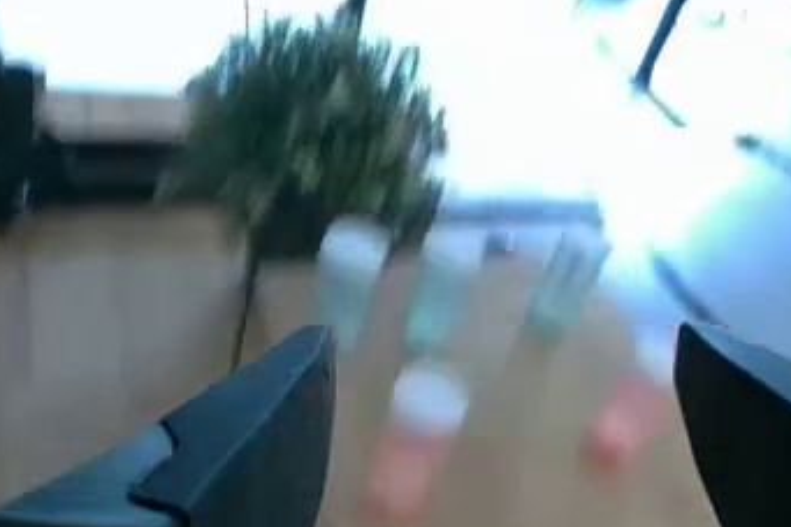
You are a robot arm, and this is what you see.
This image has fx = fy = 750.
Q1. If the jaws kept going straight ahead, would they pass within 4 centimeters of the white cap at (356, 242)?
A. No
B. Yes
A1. A

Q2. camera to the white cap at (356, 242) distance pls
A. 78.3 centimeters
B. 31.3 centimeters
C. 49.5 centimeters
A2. B

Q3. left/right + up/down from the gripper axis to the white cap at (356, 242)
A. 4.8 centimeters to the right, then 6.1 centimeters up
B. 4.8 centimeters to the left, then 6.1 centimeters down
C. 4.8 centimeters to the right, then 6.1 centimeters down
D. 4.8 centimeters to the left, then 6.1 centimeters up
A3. B

